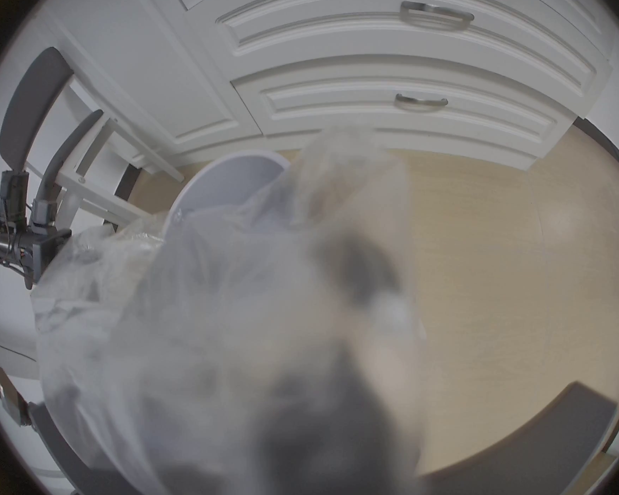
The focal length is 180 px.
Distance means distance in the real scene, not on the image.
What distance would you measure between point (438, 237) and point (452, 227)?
0.046 m

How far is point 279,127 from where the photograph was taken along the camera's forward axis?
0.426m

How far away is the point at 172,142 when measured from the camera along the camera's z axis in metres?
0.510

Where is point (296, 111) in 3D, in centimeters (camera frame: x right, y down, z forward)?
(-3.3, -32.3, 37.2)

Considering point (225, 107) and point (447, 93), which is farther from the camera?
point (225, 107)

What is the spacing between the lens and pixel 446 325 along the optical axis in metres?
0.299

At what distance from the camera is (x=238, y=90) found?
1.059 feet

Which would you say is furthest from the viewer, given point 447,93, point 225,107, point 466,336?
point 225,107

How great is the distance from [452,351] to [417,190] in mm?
370

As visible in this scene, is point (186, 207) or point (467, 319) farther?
point (467, 319)

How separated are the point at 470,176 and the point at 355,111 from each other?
33.9cm

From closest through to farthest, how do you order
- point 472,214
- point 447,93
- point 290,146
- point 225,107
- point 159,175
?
point 447,93 → point 472,214 → point 225,107 → point 290,146 → point 159,175

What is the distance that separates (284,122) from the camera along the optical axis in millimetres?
405

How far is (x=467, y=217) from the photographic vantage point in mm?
338

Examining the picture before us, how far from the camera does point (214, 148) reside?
21.67 inches

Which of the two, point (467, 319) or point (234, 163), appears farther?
point (467, 319)

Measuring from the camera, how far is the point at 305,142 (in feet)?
1.584

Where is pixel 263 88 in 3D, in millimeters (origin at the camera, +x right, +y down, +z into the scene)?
(-106, -345, 316)

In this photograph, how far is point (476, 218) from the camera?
0.330m

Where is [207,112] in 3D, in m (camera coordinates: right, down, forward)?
(-0.280, -0.361, 0.388)

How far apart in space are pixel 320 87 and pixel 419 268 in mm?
432

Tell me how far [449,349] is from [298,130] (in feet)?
2.038

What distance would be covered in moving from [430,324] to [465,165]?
41.7 centimetres
